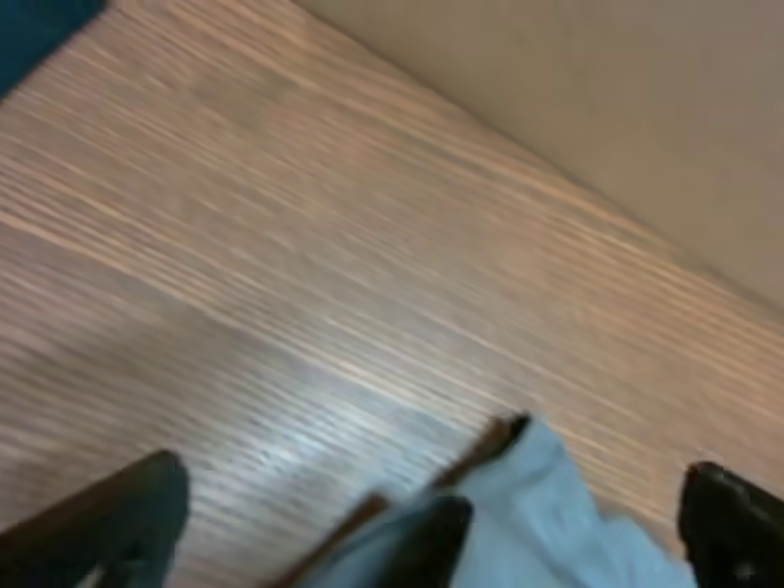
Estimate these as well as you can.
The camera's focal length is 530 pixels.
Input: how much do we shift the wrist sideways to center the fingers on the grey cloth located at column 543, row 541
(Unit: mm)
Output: Right by 41 mm.
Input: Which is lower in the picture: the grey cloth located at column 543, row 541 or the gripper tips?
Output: The grey cloth located at column 543, row 541.
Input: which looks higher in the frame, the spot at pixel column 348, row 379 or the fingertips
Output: The spot at pixel column 348, row 379.
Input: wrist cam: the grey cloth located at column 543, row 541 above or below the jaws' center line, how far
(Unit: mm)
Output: Down by 103 mm.
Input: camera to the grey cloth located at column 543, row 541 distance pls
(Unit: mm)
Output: 204 mm.
